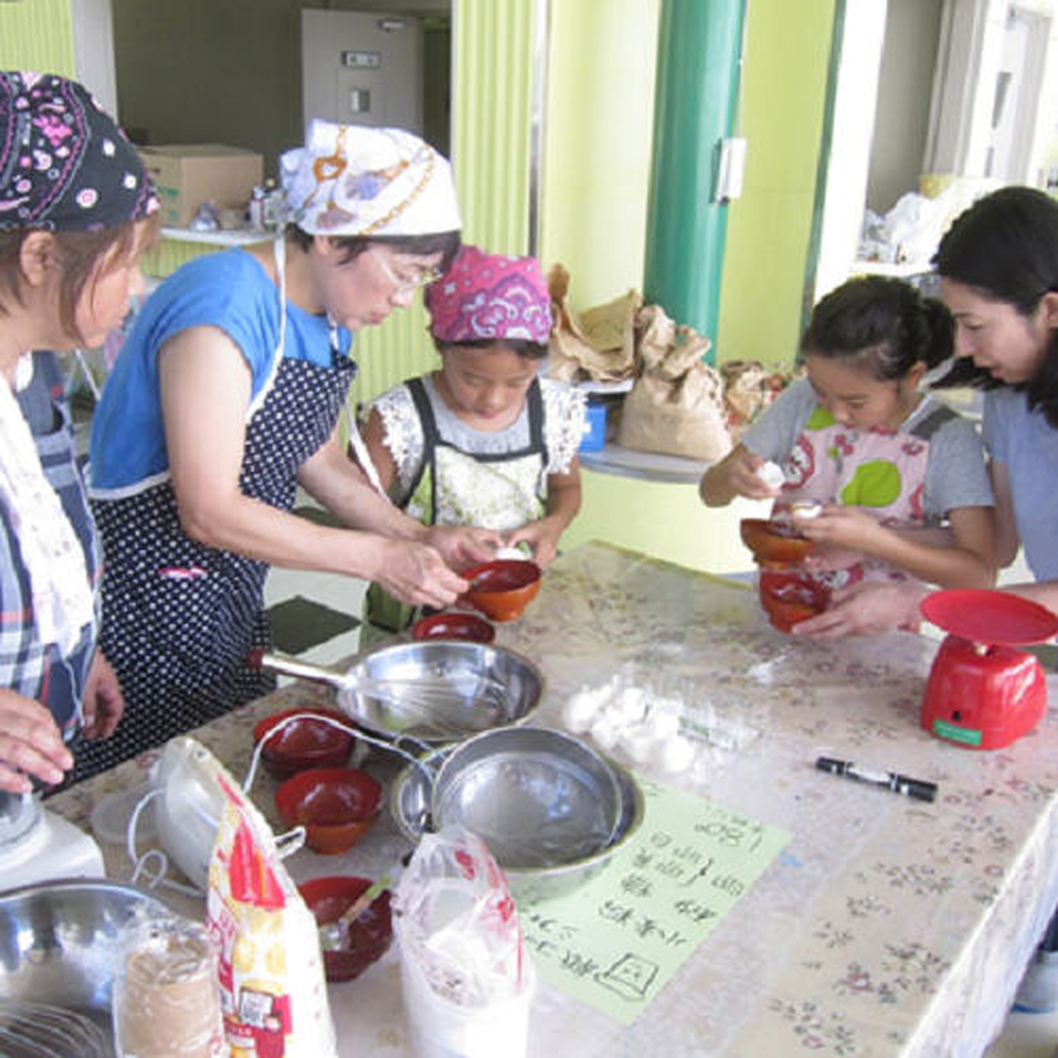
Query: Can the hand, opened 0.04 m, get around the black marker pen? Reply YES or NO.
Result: YES
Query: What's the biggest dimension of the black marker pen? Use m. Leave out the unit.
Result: 0.14
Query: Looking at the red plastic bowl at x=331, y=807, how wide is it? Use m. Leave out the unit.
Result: 0.11
